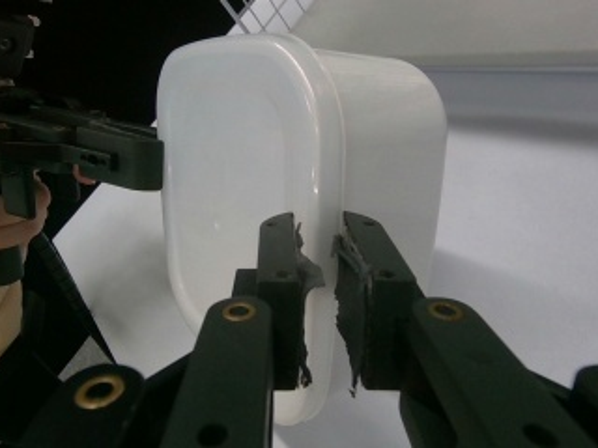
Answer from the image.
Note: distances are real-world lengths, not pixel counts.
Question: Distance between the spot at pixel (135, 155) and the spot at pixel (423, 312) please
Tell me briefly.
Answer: About 14.9 cm, straight-line.

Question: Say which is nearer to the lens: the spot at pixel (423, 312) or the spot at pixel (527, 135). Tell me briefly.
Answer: It looks like the spot at pixel (423, 312) is nearer.

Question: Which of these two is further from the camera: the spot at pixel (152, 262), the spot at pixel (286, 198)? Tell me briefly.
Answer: The spot at pixel (152, 262) is deeper.

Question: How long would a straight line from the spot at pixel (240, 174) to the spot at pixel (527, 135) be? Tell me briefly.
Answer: They're about 15.5 cm apart.

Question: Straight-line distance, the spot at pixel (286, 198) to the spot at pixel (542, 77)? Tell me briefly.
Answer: Roughly 18.6 cm.

